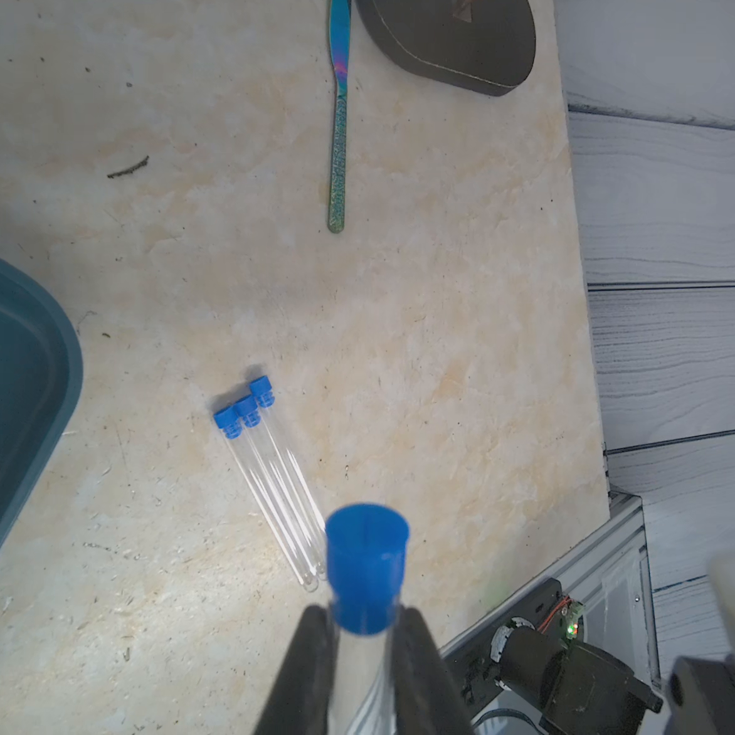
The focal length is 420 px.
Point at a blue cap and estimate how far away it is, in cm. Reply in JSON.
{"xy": [374, 574], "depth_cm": 7.4}
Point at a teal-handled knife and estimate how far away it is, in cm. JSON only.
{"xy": [337, 20], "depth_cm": 34.9}
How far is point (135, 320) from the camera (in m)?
0.279
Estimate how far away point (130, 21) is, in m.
0.274
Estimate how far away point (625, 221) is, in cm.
55.1
